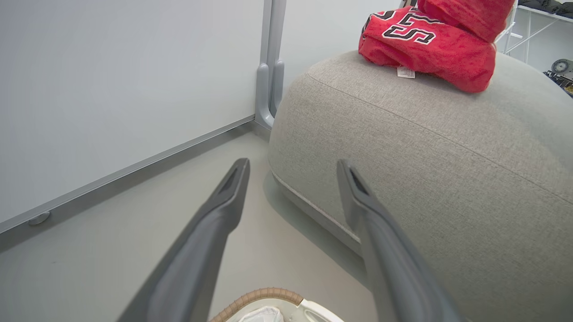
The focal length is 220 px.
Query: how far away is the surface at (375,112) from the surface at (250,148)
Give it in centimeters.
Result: About 45.7 centimeters.
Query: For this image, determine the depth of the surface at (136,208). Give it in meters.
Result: Looks like 0.470 meters.
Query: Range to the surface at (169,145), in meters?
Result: Looks like 0.517 meters.
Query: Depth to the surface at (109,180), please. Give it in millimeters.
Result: Its depth is about 443 millimeters.
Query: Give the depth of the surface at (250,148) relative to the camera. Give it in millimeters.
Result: About 688 millimeters.
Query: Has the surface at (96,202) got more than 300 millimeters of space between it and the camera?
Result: yes
